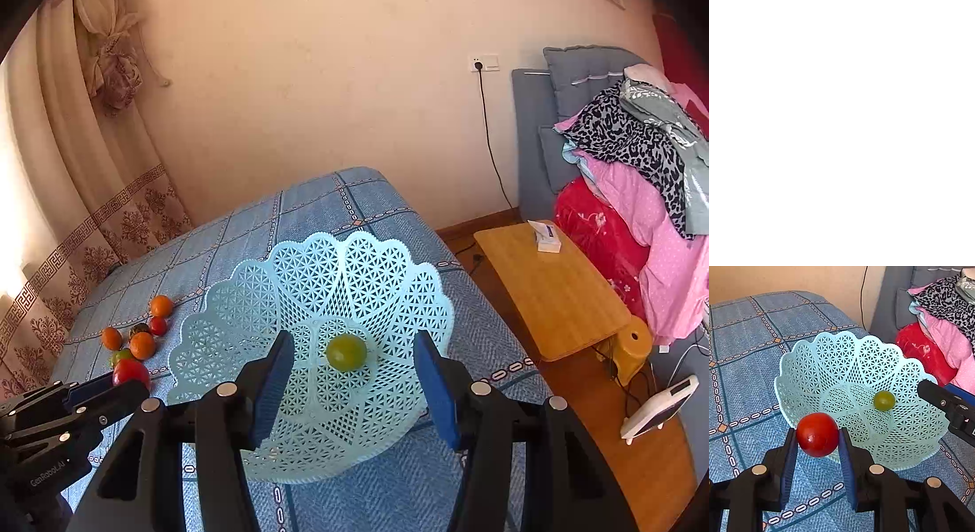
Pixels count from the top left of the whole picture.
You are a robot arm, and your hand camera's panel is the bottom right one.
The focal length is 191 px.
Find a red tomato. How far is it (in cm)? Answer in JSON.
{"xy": [817, 434], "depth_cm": 11.1}
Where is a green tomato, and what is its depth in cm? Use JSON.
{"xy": [884, 400], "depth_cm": 23.9}
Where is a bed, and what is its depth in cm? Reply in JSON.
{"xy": [745, 353], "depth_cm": 31.5}
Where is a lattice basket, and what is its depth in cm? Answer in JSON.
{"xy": [906, 446], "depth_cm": 19.8}
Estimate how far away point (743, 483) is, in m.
0.064
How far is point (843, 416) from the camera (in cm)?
24.2
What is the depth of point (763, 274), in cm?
97.1
